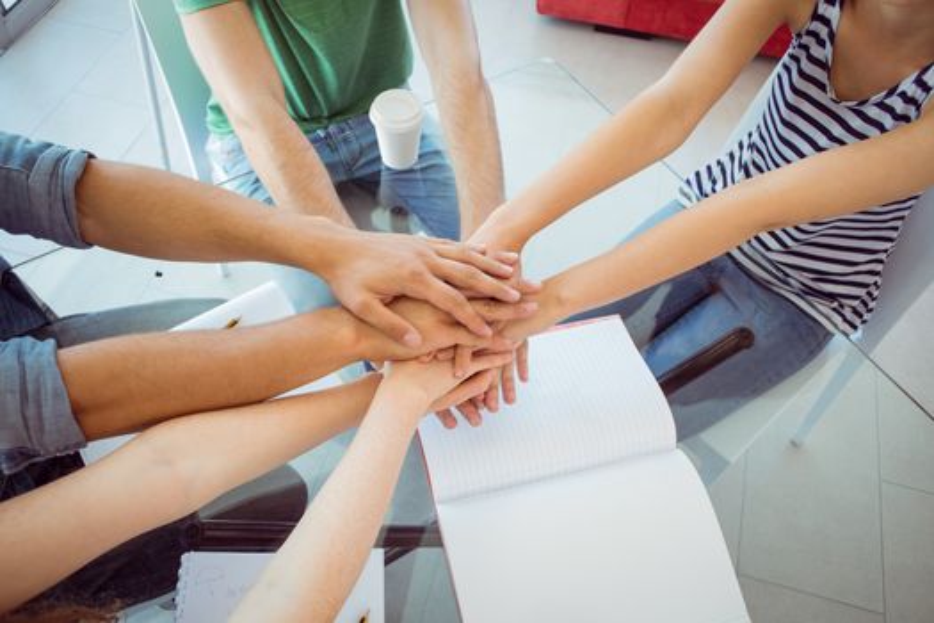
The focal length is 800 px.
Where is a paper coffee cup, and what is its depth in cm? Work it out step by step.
Position in the image: (397, 127)
Endpoints: (394, 89), (401, 168)
Apparent size = √((401 - 394)² + (168 - 89)²) = 79 px
Real size ≈ 8.9 cm
Distance from the camera = focal length × real size / apparent size = 800 × 8.9 / 79 = 90.1 cm
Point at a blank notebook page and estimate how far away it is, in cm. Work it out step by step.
Position in the image: (557, 417)
Endpoints: (431, 476), (650, 372)
Apparent size = √((650 - 431)² + (476 - 372)²) = 242 px
Real size ≈ 22.4 cm
Distance from the camera = focal length × real size / apparent size = 800 × 22.4 / 242 = 74.0 cm
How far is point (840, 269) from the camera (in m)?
0.857
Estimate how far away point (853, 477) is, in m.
0.889
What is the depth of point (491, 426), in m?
0.742
